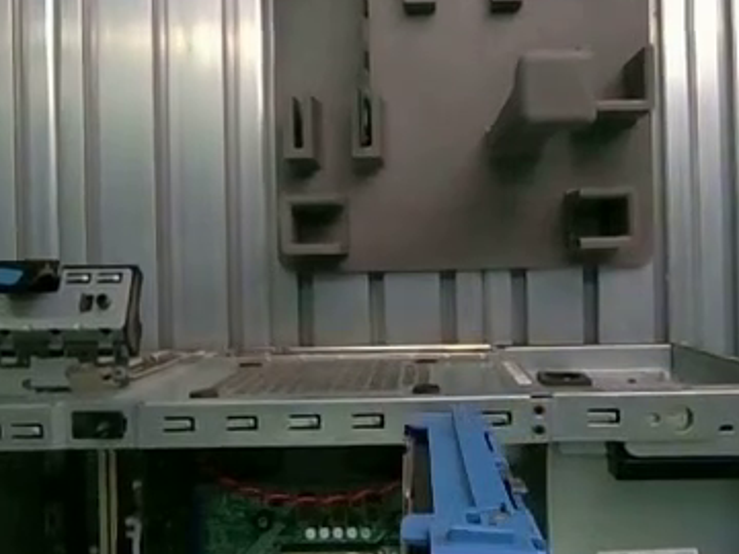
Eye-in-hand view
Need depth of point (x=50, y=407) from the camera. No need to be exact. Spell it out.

Two hundred ninety millimetres

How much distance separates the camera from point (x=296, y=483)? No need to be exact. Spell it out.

Two hundred ninety-nine millimetres

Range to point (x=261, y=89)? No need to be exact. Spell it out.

Four hundred fifty-six millimetres

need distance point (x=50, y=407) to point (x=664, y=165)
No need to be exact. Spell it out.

Three hundred thirty-five millimetres

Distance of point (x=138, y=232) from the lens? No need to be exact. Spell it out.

Four hundred sixty-one millimetres

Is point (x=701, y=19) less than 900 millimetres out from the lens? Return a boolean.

True

